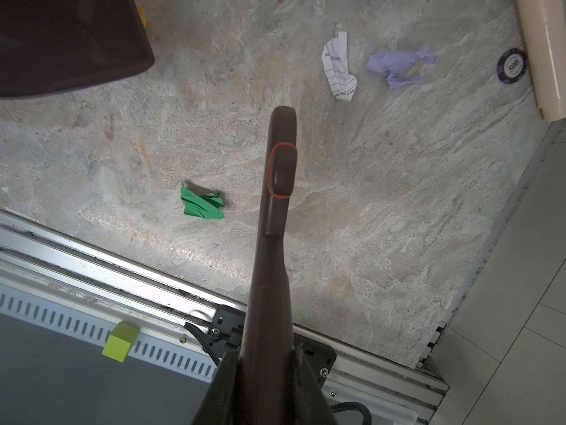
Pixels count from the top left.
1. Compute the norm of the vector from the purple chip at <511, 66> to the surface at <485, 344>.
The direct distance between the purple chip at <511, 66> and the surface at <485, 344> works out to 37.9 cm.
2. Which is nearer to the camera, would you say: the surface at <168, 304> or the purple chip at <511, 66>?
Of the surface at <168, 304> and the purple chip at <511, 66>, nearest the camera position is the surface at <168, 304>.
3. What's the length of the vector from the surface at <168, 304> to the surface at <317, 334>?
The estimated distance from the surface at <317, 334> to the surface at <168, 304> is 21.5 cm.
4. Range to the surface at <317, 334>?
The z-distance from the camera to the surface at <317, 334> is 32.9 cm.
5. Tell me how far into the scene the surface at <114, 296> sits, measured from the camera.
The scene depth at the surface at <114, 296> is 30.3 cm.
